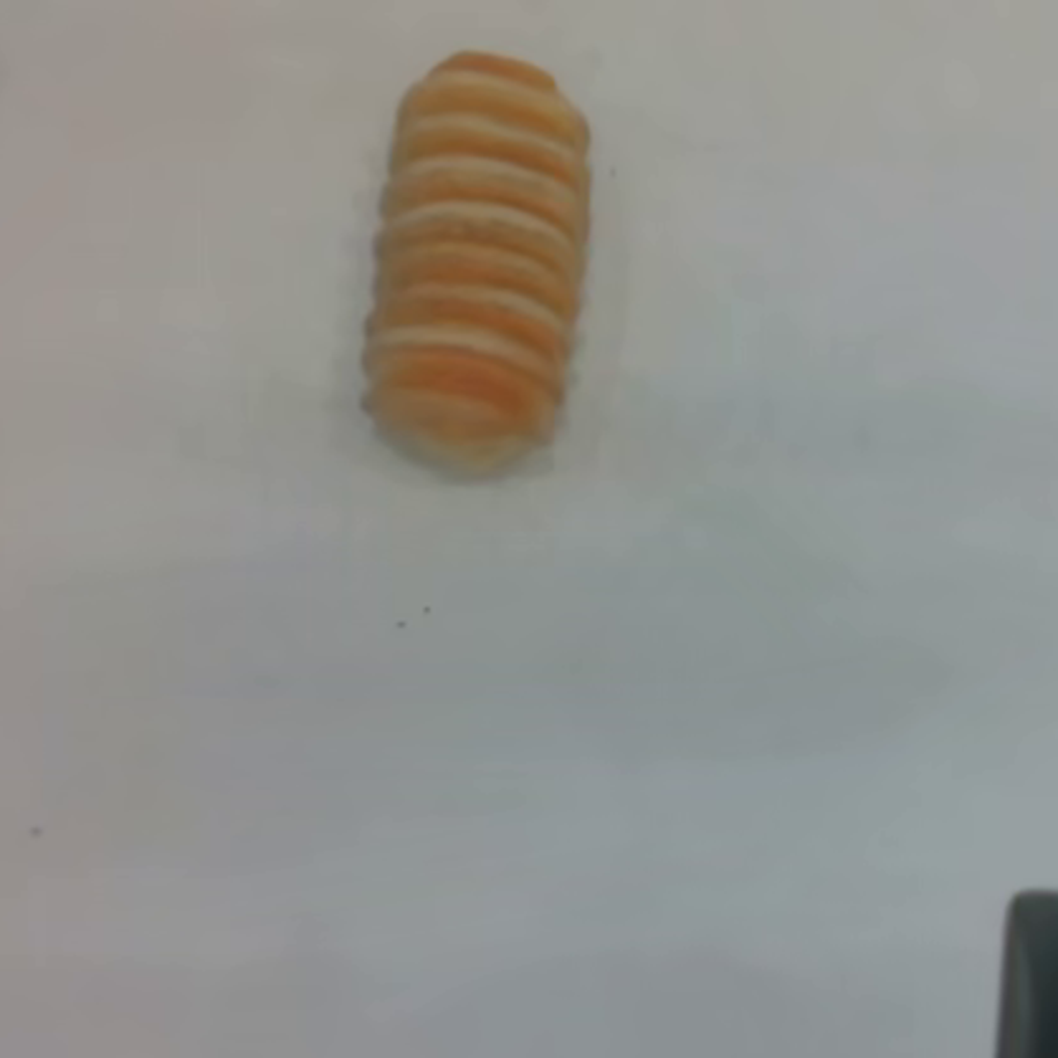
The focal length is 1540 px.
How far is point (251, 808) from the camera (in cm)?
42.9
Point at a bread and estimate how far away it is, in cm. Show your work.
Position in the image: (477, 259)
Opposite edges: (376, 252), (582, 275)
Size in the image = sqrt((582 - 376)^2 + (275 - 252)^2) = 207 px
Real size ≈ 6.4 cm
Depth = focal length * real size / size in the image = 1540 * 6.4 / 207 = 47.6 cm
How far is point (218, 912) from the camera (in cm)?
41.6
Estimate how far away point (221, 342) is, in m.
0.494
